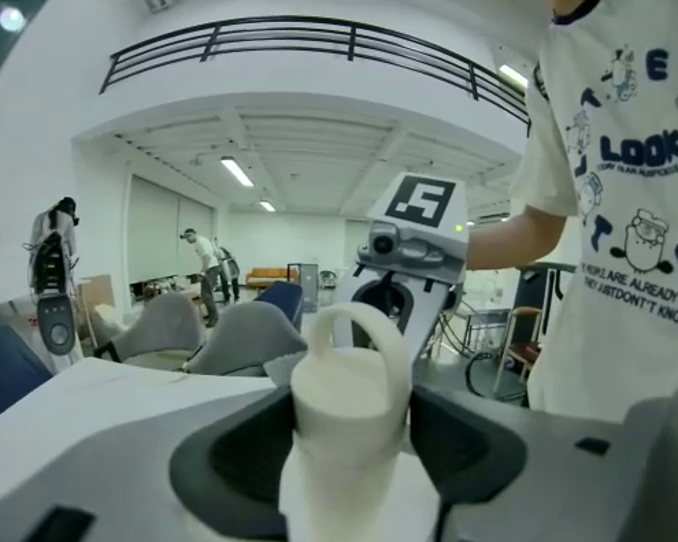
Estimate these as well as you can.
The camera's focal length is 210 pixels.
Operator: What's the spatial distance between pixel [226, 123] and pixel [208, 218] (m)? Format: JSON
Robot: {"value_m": 3.969}
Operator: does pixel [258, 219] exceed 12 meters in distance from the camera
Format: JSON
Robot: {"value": false}
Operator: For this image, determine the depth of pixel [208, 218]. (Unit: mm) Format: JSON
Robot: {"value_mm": 5162}
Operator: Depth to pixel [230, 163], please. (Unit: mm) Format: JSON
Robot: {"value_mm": 2686}
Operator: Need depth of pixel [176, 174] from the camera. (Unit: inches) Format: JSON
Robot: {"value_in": 135.8}
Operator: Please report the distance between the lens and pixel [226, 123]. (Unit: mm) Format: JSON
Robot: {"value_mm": 1933}
